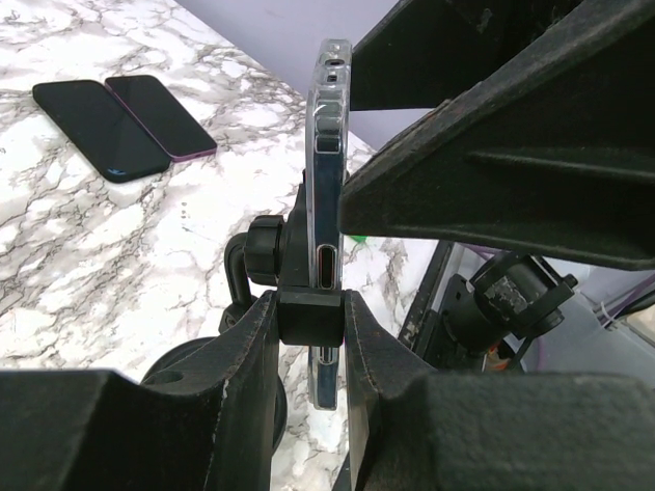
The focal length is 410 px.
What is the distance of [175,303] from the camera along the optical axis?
359 millimetres

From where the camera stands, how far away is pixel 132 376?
0.305 m

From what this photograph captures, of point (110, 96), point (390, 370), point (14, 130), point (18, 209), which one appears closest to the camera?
point (390, 370)

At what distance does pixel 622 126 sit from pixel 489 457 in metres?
0.088

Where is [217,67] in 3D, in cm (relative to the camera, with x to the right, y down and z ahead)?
(-17.6, -28.4, 65.0)

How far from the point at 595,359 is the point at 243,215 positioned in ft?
1.833

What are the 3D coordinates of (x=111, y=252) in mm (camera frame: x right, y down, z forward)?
(-192, 7, 362)

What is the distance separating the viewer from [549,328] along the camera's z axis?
15.38 inches

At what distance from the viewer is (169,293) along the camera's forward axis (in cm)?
36.3

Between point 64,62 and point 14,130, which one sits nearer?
point 14,130

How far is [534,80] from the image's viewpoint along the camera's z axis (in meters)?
0.082

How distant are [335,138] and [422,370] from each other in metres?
0.059

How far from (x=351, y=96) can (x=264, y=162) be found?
15.02 inches

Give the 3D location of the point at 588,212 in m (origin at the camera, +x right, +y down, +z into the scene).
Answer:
(0.065, -0.008, 0.101)

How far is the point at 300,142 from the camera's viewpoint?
0.619m

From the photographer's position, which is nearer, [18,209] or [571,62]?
[571,62]

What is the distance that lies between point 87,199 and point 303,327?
34.1cm

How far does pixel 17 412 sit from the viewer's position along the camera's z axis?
1.29 inches

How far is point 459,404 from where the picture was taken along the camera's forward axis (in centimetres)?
3.3

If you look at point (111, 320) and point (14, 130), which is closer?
point (111, 320)

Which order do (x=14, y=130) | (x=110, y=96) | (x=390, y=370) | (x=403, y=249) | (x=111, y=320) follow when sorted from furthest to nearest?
(x=403, y=249), (x=110, y=96), (x=14, y=130), (x=111, y=320), (x=390, y=370)

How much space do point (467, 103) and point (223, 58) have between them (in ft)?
2.245

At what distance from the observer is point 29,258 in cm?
32.6
